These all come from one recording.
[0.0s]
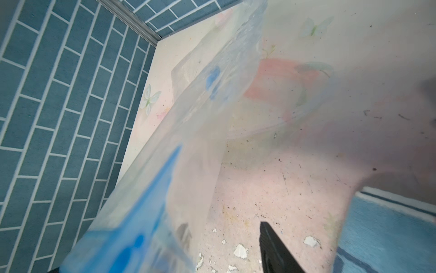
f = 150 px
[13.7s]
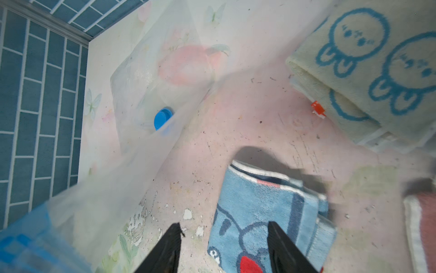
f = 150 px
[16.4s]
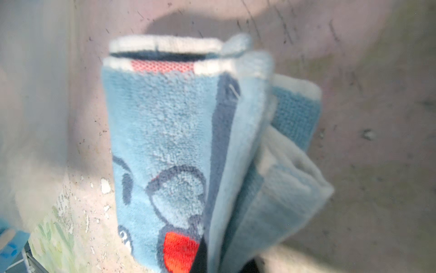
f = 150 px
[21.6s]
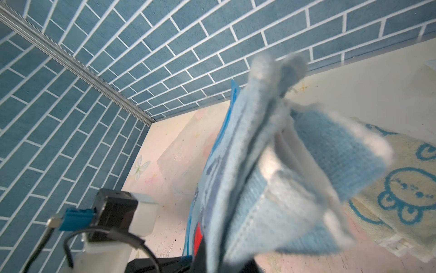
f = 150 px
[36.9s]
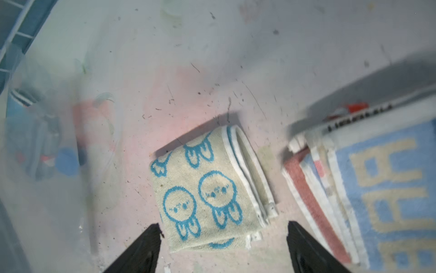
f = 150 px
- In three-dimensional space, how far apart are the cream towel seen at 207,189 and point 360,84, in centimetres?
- 19.0 centimeters
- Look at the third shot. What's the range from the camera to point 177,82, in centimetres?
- 7.8 centimeters
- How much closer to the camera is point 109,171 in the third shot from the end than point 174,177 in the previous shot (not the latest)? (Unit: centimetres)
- 31.2 centimeters
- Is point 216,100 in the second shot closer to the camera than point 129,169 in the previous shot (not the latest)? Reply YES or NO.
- YES
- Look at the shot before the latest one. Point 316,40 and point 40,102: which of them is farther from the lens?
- point 40,102
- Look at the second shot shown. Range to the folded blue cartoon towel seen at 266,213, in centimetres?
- 18.9 centimeters
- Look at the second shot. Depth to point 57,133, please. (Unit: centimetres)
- 50.6 centimeters
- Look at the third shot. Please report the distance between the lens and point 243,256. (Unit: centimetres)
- 6.6 centimeters
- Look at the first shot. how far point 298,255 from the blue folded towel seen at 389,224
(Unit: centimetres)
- 9.9 centimeters
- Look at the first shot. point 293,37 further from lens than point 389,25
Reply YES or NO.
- YES
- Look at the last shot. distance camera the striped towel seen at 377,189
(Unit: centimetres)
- 13.6 centimeters
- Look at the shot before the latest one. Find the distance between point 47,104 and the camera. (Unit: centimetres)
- 49.1 centimeters
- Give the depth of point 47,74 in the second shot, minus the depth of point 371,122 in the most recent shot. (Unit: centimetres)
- 36.7 centimeters
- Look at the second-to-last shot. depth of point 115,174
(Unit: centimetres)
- 63.0 centimeters
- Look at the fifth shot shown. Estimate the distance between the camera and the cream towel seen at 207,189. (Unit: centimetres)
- 19.2 centimeters
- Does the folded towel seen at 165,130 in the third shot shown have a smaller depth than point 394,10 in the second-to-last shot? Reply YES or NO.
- YES
